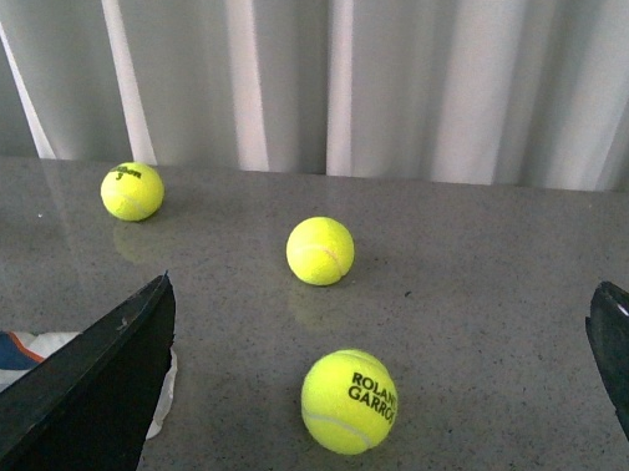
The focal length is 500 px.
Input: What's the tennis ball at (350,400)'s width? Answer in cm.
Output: 6.6 cm.
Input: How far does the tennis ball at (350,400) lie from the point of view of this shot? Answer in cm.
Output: 32.9 cm.
